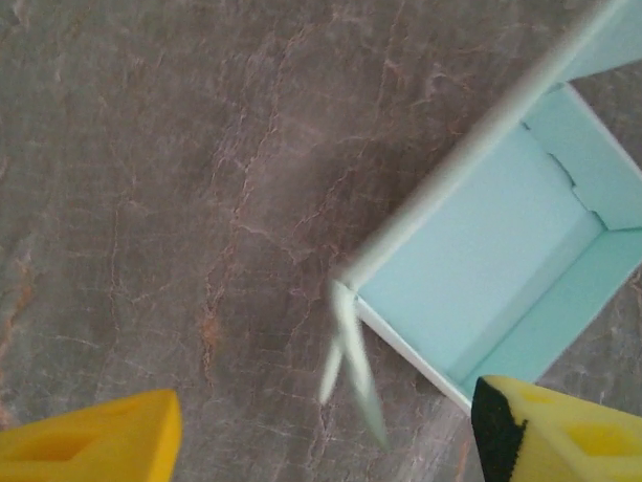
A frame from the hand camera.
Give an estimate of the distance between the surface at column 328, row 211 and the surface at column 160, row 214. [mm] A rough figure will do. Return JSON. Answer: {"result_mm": 96}
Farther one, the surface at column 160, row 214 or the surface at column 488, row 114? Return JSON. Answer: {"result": "surface at column 488, row 114"}
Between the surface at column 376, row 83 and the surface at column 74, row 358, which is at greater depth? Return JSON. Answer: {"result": "surface at column 376, row 83"}
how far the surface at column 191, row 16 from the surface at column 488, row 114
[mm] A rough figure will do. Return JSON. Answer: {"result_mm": 195}
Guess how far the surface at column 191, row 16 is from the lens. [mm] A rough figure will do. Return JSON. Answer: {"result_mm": 245}
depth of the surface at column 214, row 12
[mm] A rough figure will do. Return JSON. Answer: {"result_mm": 248}
